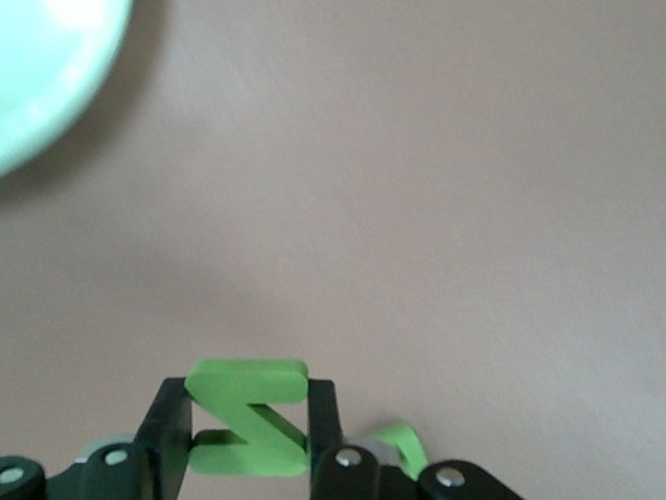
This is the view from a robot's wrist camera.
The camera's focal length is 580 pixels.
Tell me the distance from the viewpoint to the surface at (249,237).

26.1 centimetres.

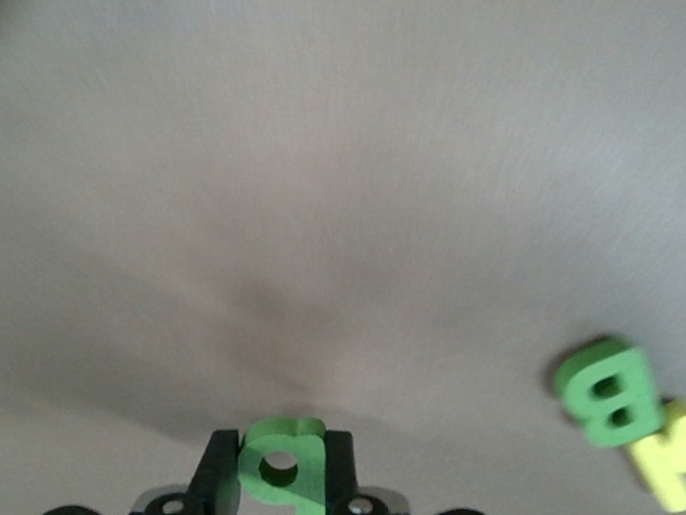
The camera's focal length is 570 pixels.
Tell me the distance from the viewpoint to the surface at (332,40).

14.1 centimetres.

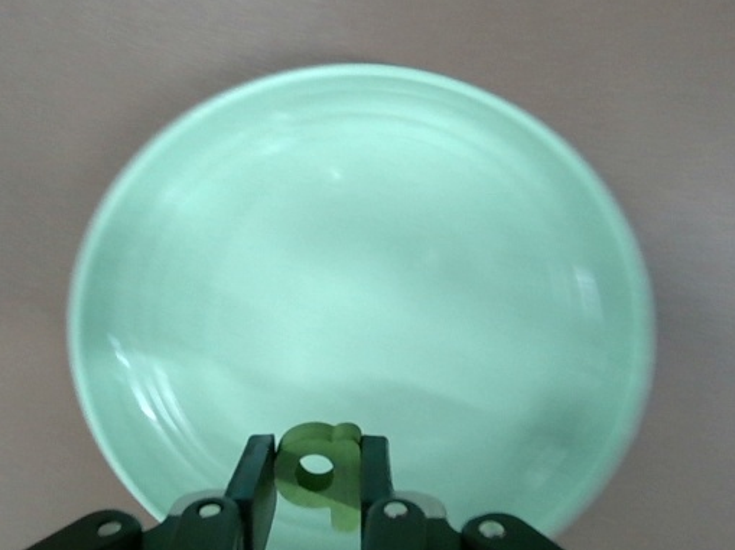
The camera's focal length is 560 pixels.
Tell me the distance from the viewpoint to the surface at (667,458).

23.8 centimetres.

